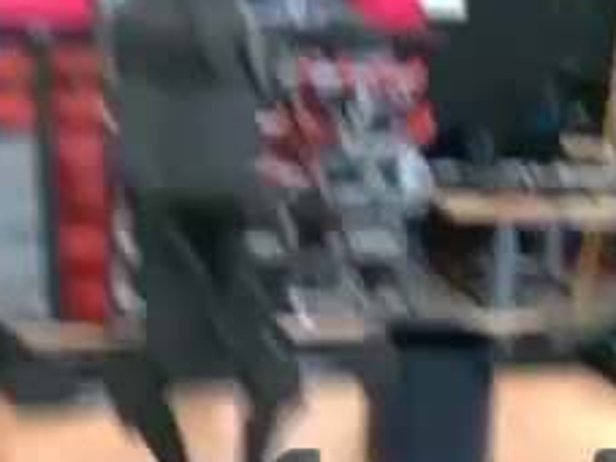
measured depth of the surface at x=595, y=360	0.8 m
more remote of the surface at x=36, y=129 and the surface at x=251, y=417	the surface at x=36, y=129
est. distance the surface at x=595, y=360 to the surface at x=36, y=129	2.2 m
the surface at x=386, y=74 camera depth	2.4 m
